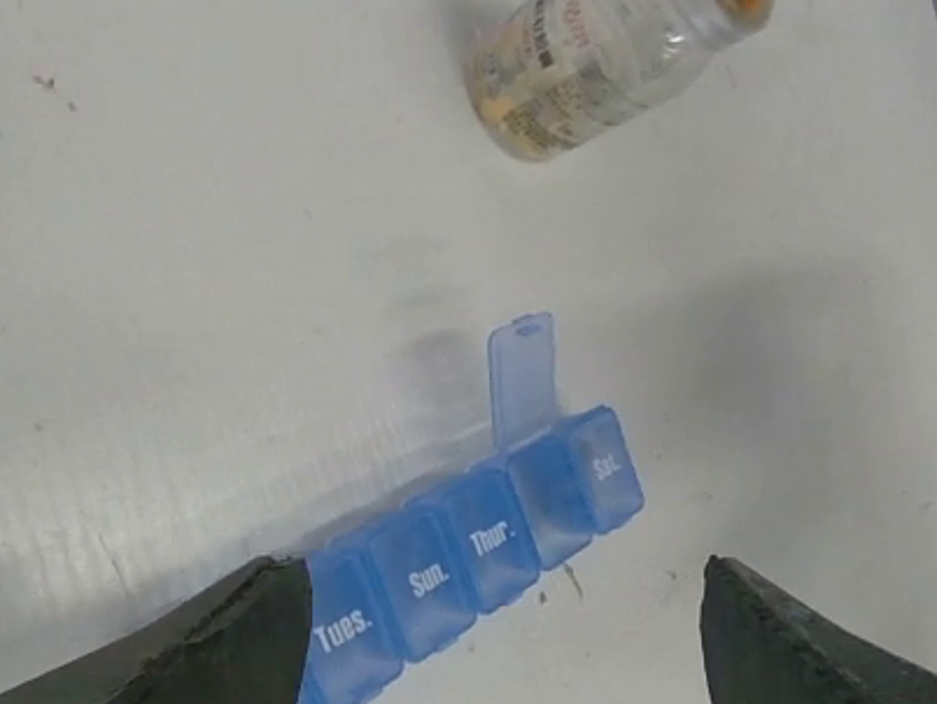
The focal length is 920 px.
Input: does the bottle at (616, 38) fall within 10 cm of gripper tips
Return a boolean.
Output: False
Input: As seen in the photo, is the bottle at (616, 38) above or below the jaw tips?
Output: Above
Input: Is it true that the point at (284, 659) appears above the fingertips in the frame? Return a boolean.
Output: False
